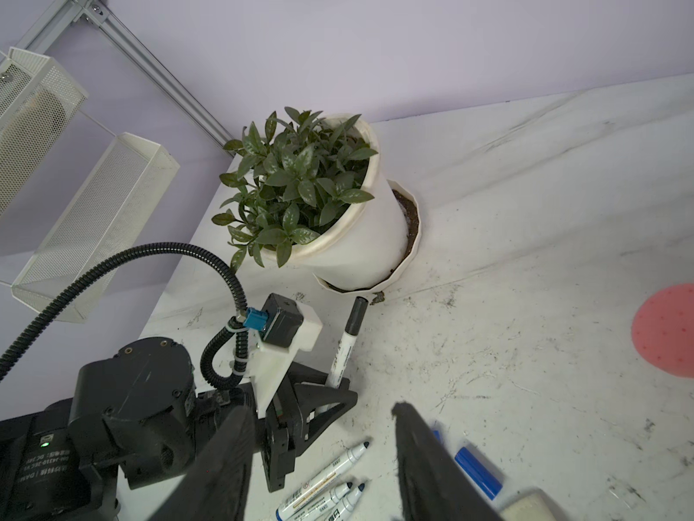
(1) Give me the depth of the spot at (583, 456).
A) 24 cm B) 12 cm C) 47 cm D) 6 cm
Solution: A
(2) Work out which of the spot at (2, 68) and the spot at (469, 257) is closer to the camera.
A) the spot at (469, 257) B) the spot at (2, 68)
Solution: A
(3) So how far is the spot at (51, 194) from the spot at (38, 130)?
A) 16 cm B) 25 cm
Solution: A
(4) quick q: the spot at (394, 453) farther from cam than the spot at (51, 194)?
A) No B) Yes
Solution: A
(5) What's the distance to the spot at (38, 130) from the camera position?
A) 4 cm B) 9 cm C) 19 cm D) 38 cm
Solution: D
(6) What is the distance between the camera and the spot at (106, 183)?
A) 33 cm B) 53 cm C) 85 cm D) 137 cm
Solution: B
(7) Distance, the spot at (106, 183) to the spot at (2, 68)?
A) 40 cm B) 21 cm
Solution: B
(8) How far is the spot at (394, 453) away from the spot at (469, 257)?
A) 9 cm B) 4 cm C) 20 cm
Solution: C
